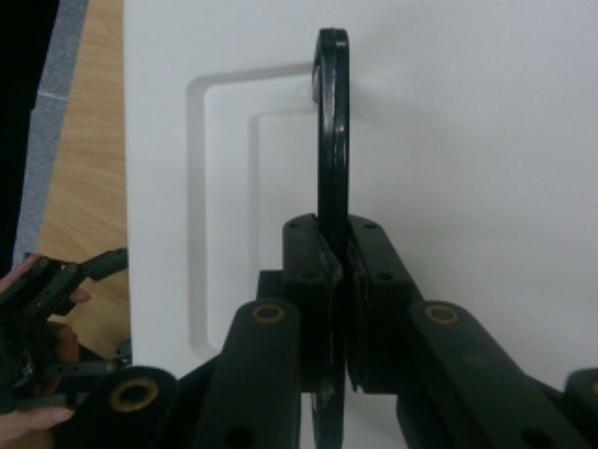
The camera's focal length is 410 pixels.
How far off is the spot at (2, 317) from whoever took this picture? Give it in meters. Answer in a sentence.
The estimated depth of the spot at (2, 317) from the camera is 0.274 m.
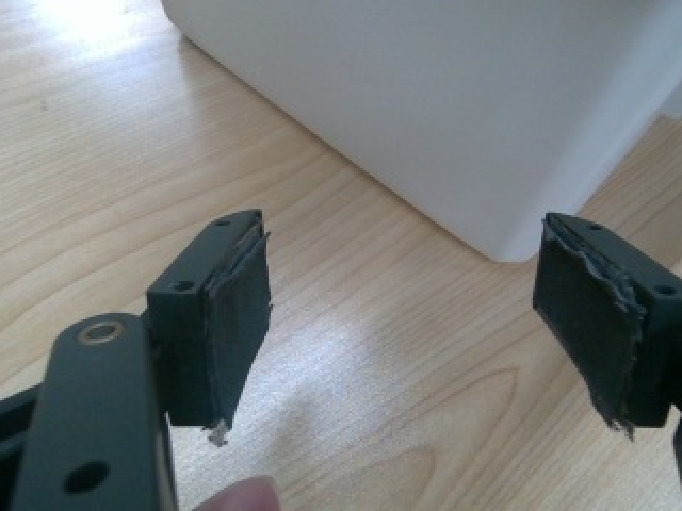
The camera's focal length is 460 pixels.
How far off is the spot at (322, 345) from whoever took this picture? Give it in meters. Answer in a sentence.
The estimated depth of the spot at (322, 345) from the camera is 0.152 m.
